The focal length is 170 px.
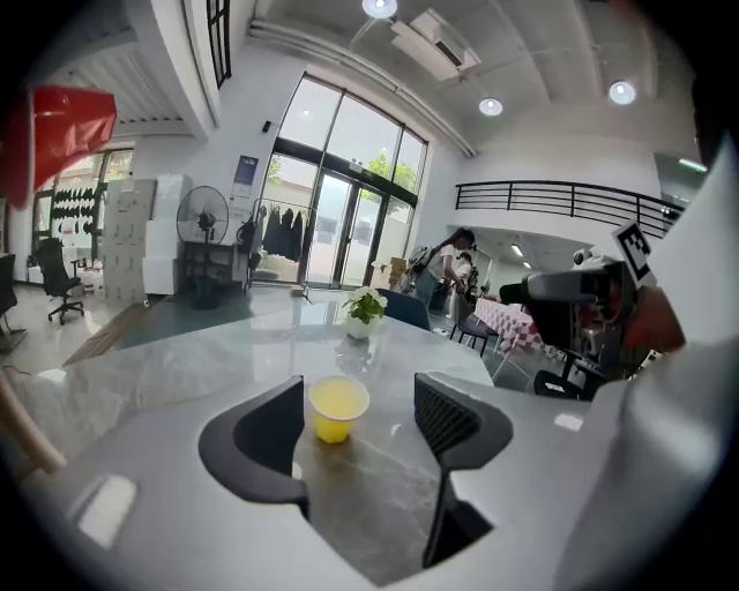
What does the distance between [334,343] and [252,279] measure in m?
3.263

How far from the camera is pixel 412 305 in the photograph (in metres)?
0.810

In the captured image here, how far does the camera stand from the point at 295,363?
1.107ft

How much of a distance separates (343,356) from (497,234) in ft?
18.837

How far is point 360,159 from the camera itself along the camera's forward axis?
127.73 inches

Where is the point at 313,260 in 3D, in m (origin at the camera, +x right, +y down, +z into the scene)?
(-1.048, -0.650, 3.478)

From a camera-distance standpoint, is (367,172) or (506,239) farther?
(506,239)

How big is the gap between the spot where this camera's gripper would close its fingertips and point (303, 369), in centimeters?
27.3

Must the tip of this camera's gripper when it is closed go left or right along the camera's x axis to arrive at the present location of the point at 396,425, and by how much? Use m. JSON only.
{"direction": "right", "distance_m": 0.044}

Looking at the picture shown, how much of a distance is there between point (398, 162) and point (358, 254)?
101.65 inches

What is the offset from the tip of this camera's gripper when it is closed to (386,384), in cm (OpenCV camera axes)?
(3.7, 13.9, 22.2)

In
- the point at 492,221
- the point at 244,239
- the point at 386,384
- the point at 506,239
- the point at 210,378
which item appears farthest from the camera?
the point at 506,239

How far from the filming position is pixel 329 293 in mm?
3518

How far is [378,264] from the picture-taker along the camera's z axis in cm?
390.6

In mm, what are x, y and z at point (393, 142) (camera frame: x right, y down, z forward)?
(704, -3655, 3460)

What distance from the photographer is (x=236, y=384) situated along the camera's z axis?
0.235 m

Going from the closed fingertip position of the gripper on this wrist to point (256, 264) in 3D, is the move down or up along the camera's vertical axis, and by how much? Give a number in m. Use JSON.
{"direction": "up", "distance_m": 0.497}

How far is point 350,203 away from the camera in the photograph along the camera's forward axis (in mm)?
3470

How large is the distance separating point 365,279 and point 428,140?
4305mm

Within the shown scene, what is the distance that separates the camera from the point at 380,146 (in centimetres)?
334.8

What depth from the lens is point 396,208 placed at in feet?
13.357

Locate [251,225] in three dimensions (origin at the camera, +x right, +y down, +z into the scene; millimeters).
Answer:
(-1772, -1038, 2356)

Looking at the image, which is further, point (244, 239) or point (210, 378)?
point (244, 239)

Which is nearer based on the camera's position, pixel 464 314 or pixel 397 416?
pixel 397 416

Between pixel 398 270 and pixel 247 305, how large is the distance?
2.817m

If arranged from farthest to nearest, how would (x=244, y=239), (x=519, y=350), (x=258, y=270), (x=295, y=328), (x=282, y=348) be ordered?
(x=258, y=270) → (x=244, y=239) → (x=519, y=350) → (x=295, y=328) → (x=282, y=348)

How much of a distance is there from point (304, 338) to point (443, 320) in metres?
3.696
